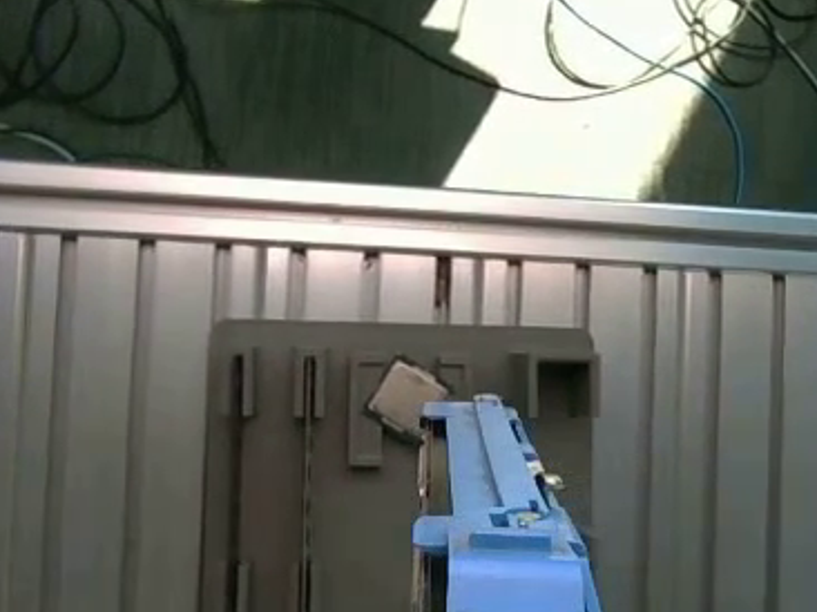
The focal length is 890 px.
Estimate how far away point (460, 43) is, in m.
1.361
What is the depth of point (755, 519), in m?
0.511
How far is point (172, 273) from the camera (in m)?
0.469
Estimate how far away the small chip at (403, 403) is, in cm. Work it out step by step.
True size ~ 3.5 cm
Endpoints: (388, 427), (425, 371)
Apparent size = sqrt((425 - 388)**2 + (427 - 371)**2) = 67 px
Distance = focal length * true size / apparent size = 890 * 3.5 / 67 = 46.5 cm
